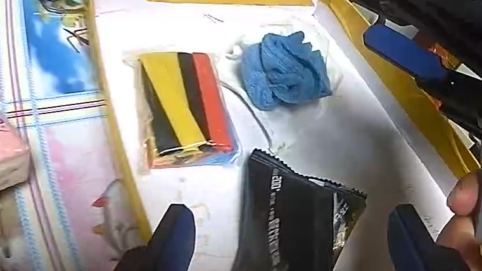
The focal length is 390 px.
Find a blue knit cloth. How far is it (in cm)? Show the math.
Position in the image: (285, 79)
Opposite edges: (240, 80), (323, 60)
Span in the image = √((323 − 240)² + (80 − 60)²) = 85 px
Actual span ≈ 5.8 cm
Depth = focal length × actual span / span in the image = 390 × 5.8 / 85 = 26.6 cm
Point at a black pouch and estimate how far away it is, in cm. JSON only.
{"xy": [288, 259], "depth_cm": 16.4}
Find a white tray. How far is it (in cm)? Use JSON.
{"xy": [377, 126], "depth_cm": 31.5}
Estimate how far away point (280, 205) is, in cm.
18.8
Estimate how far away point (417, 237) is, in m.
0.095
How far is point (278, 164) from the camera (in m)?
0.232
